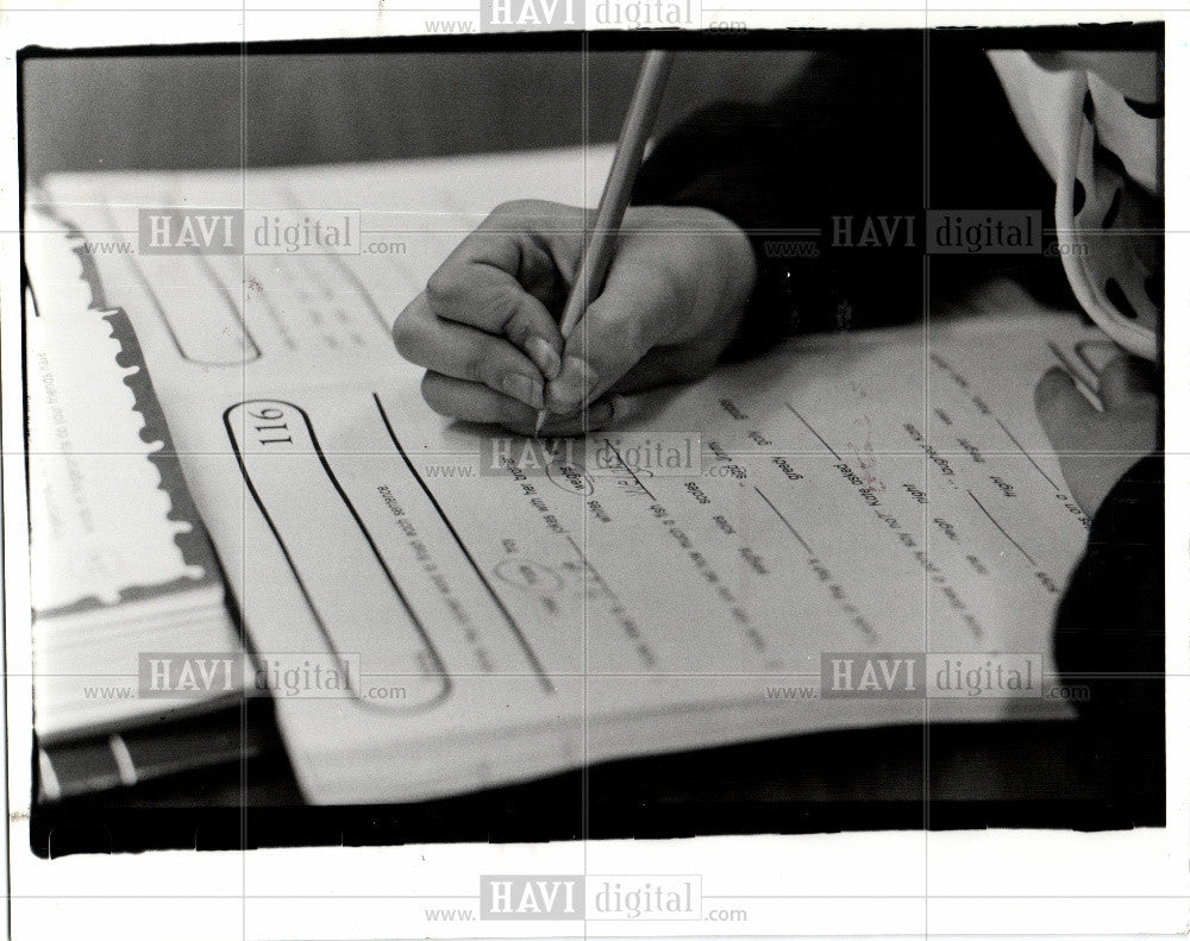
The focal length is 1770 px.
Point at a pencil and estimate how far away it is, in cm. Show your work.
Pixel: (615, 192)
Edge pixels: (537, 431), (662, 52)
Size in pixels = sqrt((662 - 537)**2 + (431 - 52)**2) = 399 px
Actual size ~ 9.5 cm
Distance = focal length * actual size / size in pixels = 1770 * 9.5 / 399 = 42.1 cm
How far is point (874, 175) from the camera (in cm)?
42.3
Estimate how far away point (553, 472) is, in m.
0.420
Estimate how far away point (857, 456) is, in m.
0.423
